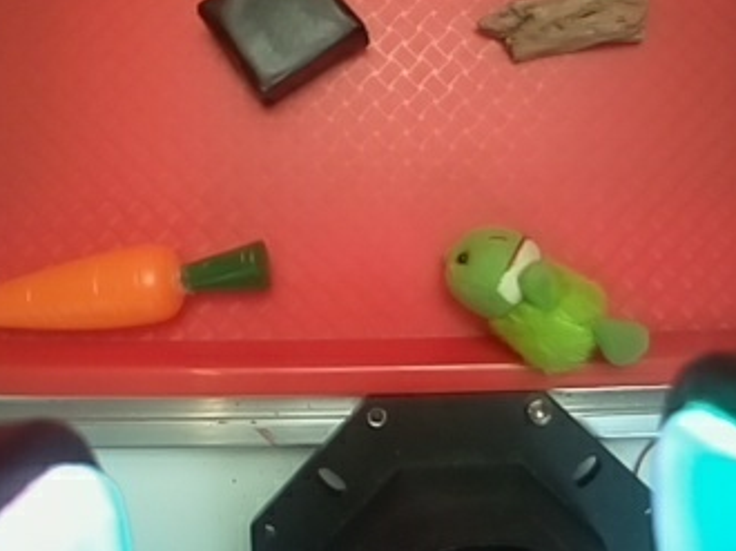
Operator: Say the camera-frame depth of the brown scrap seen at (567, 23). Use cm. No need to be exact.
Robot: 27
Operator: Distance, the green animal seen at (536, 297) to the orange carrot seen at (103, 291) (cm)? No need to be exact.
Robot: 16
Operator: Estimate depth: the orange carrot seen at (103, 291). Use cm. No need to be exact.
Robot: 27
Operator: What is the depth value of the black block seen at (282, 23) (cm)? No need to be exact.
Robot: 26
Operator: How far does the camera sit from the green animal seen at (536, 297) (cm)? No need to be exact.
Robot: 25
